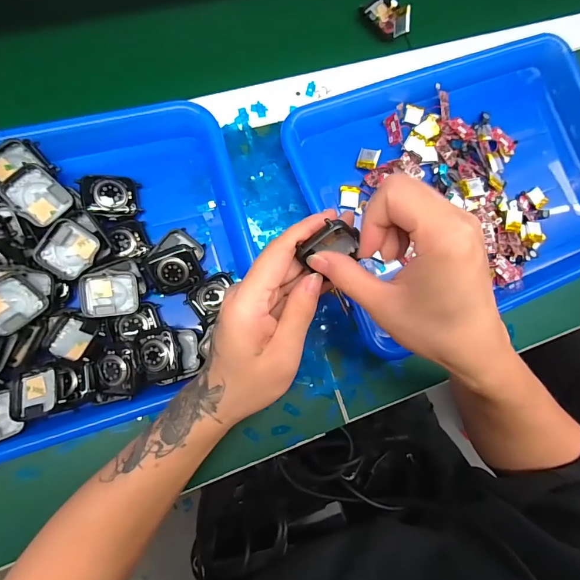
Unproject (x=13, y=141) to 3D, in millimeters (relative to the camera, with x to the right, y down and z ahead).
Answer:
(-213, -114, 291)

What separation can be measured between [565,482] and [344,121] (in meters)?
0.37

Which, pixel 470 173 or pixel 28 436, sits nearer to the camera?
pixel 28 436

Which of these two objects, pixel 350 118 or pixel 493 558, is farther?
pixel 350 118

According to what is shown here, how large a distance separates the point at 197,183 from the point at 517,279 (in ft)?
1.10

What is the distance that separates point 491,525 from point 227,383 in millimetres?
233

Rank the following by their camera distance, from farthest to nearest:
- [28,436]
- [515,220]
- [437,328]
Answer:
[515,220] > [28,436] > [437,328]

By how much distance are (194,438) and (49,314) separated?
0.547 feet

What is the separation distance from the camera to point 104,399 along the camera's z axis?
0.977ft

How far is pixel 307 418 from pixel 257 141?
27.0 cm

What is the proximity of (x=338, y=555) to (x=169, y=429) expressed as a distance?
0.639 feet

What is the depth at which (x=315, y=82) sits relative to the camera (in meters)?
0.37

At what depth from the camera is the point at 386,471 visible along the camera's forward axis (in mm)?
441

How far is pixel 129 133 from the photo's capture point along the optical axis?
32.3 cm

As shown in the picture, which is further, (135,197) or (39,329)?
(135,197)

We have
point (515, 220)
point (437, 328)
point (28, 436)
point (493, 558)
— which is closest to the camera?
point (437, 328)

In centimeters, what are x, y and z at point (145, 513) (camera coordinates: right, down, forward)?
(-9.7, 15.2, 24.0)

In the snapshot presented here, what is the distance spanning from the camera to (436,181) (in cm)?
35.1

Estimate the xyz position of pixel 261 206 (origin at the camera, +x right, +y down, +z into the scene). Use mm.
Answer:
(-26, -79, 343)

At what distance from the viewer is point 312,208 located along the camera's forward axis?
32.5cm

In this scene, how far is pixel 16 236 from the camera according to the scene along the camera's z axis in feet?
0.95

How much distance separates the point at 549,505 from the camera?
25.4 cm

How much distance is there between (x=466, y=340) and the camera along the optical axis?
19.1 cm
